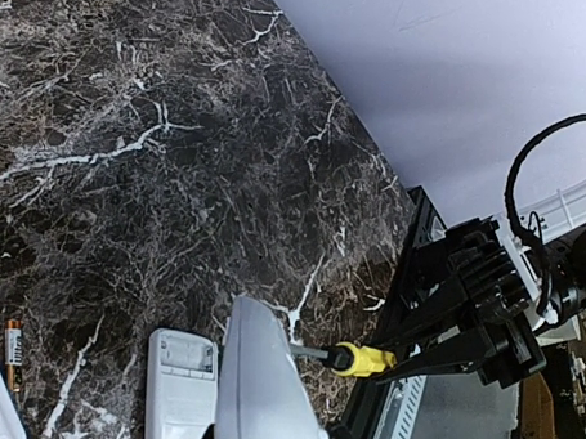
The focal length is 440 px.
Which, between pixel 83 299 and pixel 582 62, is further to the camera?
pixel 582 62

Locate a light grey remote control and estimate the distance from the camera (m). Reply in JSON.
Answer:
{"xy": [268, 411], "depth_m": 0.069}

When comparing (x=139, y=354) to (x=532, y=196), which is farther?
(x=532, y=196)

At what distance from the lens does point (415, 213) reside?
75.9 centimetres

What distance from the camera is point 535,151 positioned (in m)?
0.713

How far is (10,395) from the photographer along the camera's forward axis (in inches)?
8.20

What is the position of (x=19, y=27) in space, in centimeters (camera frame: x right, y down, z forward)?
(-22.7, -16.0, 29.6)

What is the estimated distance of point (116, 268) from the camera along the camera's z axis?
0.300m

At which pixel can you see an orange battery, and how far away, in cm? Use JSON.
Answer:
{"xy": [13, 346], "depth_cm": 21.5}

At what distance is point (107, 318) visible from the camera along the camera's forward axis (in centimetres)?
28.0

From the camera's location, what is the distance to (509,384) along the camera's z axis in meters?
0.264

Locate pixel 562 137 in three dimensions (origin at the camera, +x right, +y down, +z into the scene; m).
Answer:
(0.481, -0.142, 0.679)

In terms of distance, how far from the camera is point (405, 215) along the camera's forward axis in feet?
2.354

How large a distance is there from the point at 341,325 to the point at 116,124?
12.26 inches

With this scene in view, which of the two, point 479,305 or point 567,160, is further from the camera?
point 567,160

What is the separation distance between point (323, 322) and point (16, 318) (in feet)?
1.006

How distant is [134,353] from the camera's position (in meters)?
0.285

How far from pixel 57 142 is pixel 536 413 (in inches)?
92.35

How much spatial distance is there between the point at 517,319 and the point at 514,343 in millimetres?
15
